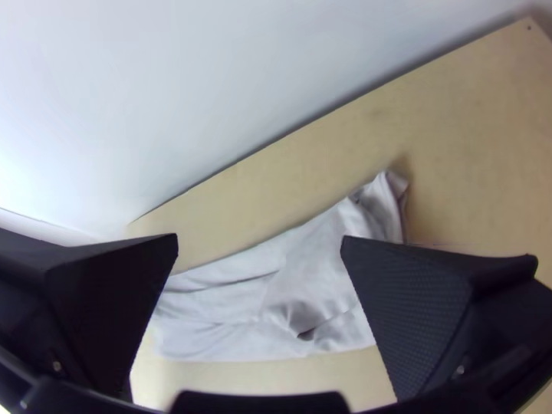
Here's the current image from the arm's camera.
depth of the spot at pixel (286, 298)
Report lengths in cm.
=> The depth is 37.2 cm.
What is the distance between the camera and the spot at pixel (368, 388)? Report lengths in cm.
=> Approximately 26.0 cm.
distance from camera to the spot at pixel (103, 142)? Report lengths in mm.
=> 424 mm from the camera.
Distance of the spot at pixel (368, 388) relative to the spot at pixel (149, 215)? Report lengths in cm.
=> approx 72.5 cm
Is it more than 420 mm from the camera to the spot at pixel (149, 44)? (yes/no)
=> no
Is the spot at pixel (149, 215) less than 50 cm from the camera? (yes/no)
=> no
